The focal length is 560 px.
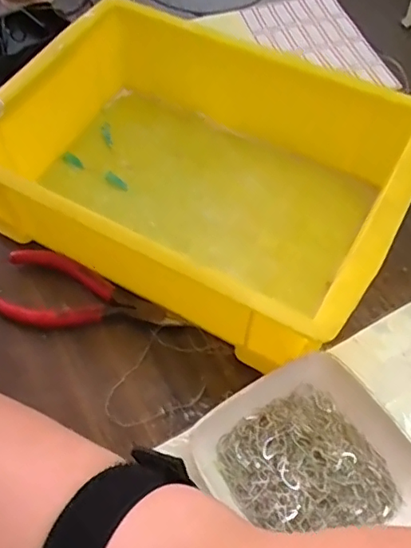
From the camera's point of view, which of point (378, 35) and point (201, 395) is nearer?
point (201, 395)

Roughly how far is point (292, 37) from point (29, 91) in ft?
0.84

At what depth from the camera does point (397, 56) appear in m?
0.49

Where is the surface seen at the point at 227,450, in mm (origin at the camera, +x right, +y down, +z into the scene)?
(11, 91, 294)

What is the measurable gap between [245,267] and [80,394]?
0.13 metres

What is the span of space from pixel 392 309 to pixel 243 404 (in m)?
0.12

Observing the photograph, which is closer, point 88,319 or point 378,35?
point 88,319

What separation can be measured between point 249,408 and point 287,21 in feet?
1.20

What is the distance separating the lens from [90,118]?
41.4 centimetres

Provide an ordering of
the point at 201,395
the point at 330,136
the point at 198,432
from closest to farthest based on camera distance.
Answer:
the point at 198,432, the point at 201,395, the point at 330,136

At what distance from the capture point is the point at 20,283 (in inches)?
14.06

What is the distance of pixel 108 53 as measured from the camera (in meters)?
0.40

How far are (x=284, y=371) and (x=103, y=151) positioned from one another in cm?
21.3

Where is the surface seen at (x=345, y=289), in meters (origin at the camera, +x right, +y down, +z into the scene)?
(0.067, 0.007, 0.276)

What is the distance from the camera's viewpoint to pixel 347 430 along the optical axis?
0.999 ft

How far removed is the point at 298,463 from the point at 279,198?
0.19 m

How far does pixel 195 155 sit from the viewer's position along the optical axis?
1.344ft

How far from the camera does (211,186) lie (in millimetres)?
395

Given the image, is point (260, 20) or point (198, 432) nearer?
point (198, 432)

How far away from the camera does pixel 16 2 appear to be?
0.50 metres

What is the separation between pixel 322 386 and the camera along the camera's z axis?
0.32 m

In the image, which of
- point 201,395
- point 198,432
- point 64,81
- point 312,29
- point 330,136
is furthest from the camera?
point 312,29

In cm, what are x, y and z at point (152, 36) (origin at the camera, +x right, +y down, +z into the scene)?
(-3.8, -17.0, 39.9)
